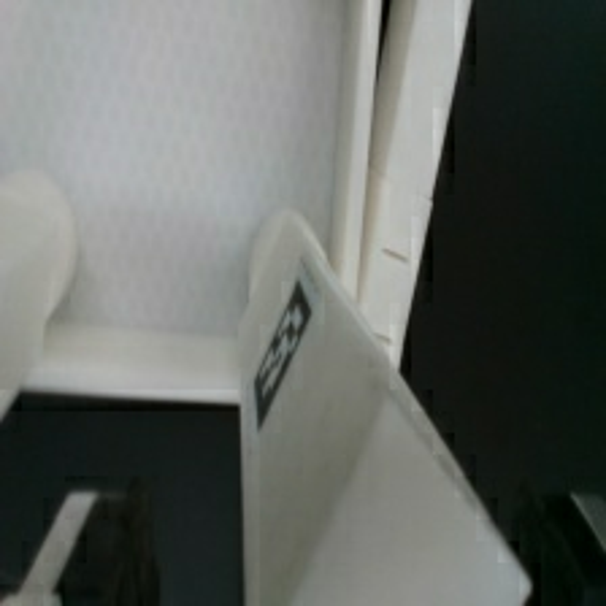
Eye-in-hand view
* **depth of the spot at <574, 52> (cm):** 20
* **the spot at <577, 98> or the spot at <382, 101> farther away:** spot at <577, 98>
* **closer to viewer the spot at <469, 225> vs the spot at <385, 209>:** spot at <385, 209>
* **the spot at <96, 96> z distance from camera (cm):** 17
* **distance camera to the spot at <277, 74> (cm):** 18
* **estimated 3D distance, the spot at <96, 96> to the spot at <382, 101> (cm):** 11
